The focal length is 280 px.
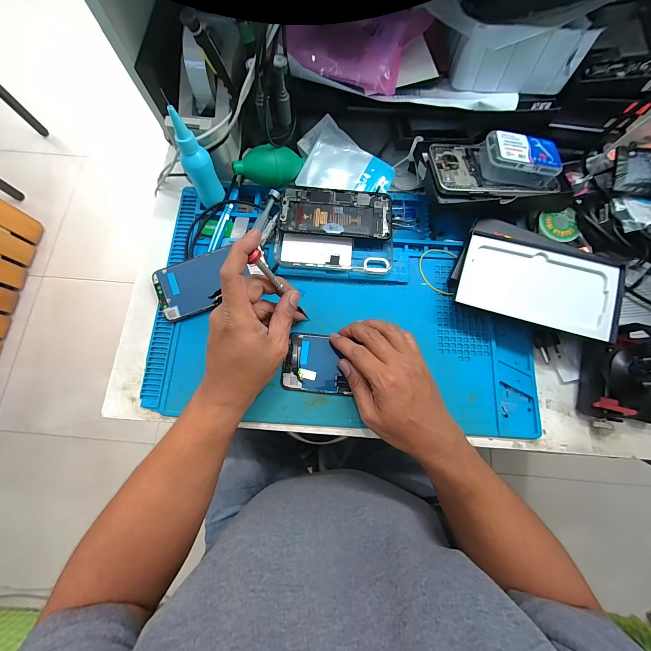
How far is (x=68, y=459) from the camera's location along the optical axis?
3.656ft

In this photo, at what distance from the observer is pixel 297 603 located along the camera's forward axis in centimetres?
21.2

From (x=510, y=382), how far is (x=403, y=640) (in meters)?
0.276

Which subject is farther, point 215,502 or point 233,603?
point 215,502

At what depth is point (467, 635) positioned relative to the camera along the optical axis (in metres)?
0.186

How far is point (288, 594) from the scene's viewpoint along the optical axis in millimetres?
219

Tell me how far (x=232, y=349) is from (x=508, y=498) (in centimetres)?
32.9

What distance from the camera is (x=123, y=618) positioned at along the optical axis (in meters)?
0.235

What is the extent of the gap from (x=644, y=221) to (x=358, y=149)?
376 millimetres

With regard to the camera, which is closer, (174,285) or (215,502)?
(174,285)

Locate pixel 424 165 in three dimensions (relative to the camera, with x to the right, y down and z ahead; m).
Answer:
(0.125, -0.202, 0.355)

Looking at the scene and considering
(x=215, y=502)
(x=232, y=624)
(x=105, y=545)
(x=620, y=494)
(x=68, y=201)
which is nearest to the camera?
(x=232, y=624)

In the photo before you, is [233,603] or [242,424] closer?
[233,603]

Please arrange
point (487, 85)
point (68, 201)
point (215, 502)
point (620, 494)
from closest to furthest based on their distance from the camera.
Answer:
point (487, 85) → point (215, 502) → point (620, 494) → point (68, 201)

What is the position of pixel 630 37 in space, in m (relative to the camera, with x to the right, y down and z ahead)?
(0.363, -0.343, 0.335)

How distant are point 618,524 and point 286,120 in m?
1.619

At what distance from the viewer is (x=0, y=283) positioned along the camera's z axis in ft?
3.550

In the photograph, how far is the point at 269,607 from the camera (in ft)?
0.676

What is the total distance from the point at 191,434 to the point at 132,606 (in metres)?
0.155

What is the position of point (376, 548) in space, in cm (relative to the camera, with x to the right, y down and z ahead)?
(4.8, 20.8, 26.1)

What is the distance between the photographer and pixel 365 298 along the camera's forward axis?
374 mm

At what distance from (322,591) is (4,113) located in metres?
2.187

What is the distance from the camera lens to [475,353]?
1.173ft
